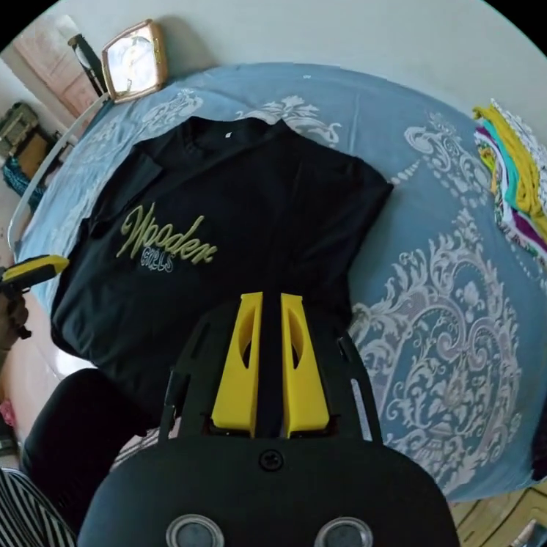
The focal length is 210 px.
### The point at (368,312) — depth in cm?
Approximately 28.1 cm

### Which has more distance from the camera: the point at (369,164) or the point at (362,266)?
The point at (369,164)

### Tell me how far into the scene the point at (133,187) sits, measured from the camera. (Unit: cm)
Approximately 42.9 cm

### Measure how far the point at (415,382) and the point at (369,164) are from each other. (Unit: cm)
Approximately 39.4 cm

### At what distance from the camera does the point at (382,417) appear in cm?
Approximately 22.4 cm

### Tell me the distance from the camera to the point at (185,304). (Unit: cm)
Approximately 31.0 cm

